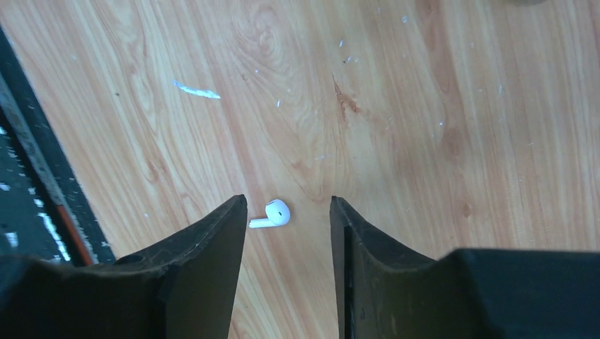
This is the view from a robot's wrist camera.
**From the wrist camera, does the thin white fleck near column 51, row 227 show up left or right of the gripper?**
Left

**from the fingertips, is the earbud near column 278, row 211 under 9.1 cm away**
Yes

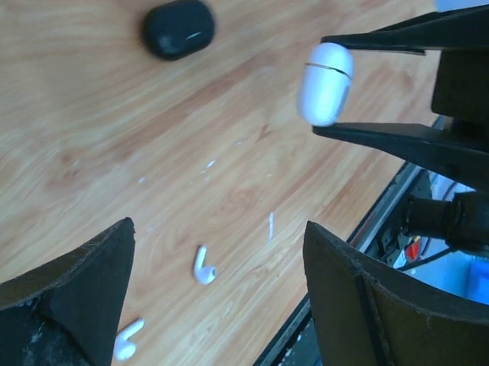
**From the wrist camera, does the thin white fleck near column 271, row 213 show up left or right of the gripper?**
Right

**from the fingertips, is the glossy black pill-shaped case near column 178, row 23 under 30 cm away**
Yes

